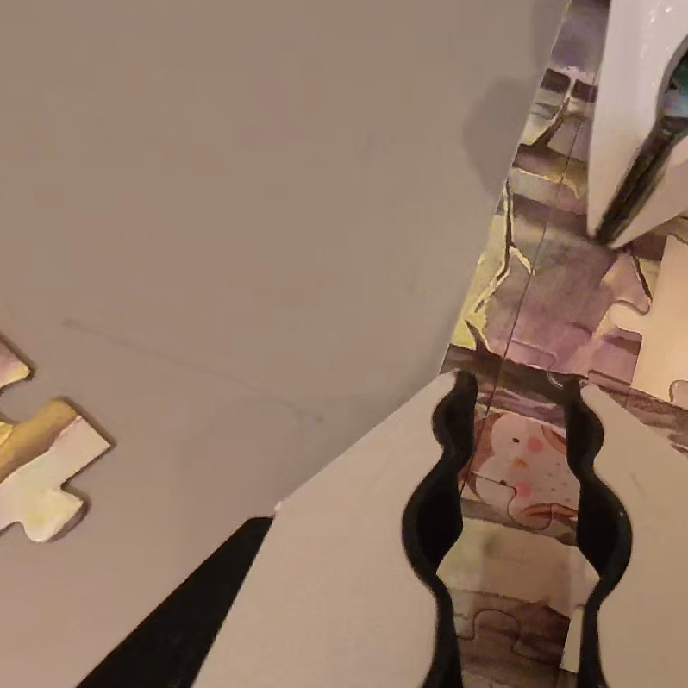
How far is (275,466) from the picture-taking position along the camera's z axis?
149 mm

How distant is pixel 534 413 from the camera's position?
15.5 centimetres

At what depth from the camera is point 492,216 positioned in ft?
0.578

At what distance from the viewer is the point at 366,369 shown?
15.9 centimetres

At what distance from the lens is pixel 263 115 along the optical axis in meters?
0.183

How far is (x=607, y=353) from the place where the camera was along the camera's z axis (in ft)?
0.531

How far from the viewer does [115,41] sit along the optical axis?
18.8 centimetres
